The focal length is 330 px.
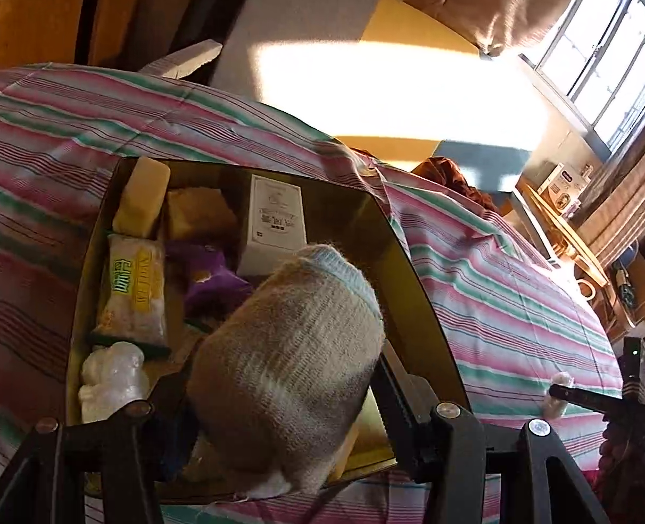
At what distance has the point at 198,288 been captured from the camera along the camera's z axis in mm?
228

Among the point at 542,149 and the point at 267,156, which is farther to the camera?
the point at 542,149

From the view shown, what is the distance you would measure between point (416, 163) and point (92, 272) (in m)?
1.025

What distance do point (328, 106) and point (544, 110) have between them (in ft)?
2.748

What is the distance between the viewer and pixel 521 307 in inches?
19.88

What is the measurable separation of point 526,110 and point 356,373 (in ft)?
4.104

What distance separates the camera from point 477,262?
1.645ft

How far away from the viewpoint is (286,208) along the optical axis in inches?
11.42

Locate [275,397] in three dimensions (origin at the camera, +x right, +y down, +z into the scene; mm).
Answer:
(-12, 36, 82)

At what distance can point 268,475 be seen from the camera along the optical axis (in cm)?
8.1

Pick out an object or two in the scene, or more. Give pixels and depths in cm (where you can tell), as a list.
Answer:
- white carton (275, 222): 27.2 cm
- barred window (624, 25)
- crumpled white plastic wad (113, 382): 14.9 cm
- yellow snack packet (134, 297): 19.8 cm
- gold-lined open box (406, 270): 31.5 cm
- rolled grey-and-cream sock (289, 360): 8.9 cm

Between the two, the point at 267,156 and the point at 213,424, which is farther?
the point at 267,156

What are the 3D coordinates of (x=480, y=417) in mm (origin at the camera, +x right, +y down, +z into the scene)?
(172, 164, 291)

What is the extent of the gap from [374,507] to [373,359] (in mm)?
171

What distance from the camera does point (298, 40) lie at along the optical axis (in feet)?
2.670

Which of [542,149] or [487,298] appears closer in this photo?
[487,298]

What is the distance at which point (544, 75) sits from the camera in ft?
3.454

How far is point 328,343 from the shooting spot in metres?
0.099
